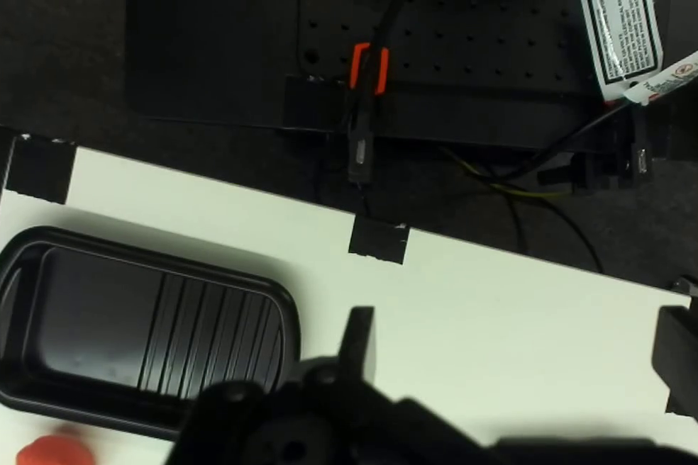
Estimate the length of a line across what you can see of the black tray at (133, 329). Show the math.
Real size ≈ 15.8 cm
Edges: (115, 429), (157, 253)
Size in pixels = √((157 − 115)² + (429 − 253)²) = 181 px
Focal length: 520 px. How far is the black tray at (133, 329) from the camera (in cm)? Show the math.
Depth = focal length × real size / size in pixels = 520 × 15.8 / 181 = 45.4 cm
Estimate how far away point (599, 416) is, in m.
0.50
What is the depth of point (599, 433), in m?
0.50
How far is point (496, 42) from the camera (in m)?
0.45
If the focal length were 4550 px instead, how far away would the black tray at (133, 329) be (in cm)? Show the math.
Depth = focal length × real size / size in pixels = 4550 × 15.8 / 181 = 397.2 cm
